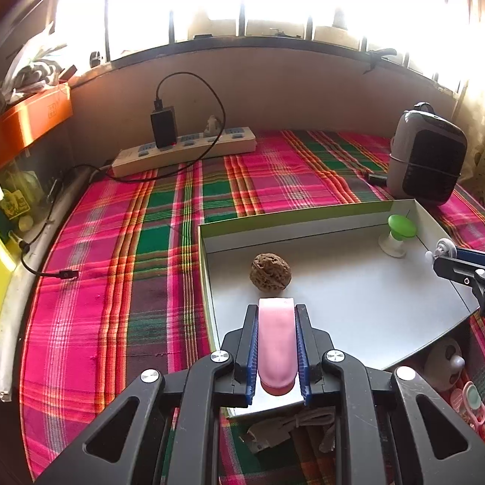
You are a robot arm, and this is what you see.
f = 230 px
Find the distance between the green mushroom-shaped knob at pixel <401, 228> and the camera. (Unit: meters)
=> 0.202 m, roughly.
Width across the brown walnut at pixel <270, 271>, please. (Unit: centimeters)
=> About 3.2 cm across.
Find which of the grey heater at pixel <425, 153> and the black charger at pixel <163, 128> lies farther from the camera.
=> The black charger is deeper.
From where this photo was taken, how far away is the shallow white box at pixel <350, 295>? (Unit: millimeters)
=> The shallow white box at pixel <350, 295> sits about 186 mm away.
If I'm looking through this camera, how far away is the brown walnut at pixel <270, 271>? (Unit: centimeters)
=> Roughly 16.8 cm.
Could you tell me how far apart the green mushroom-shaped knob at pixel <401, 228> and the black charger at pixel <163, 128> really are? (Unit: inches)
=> The distance is about 14.8 in.
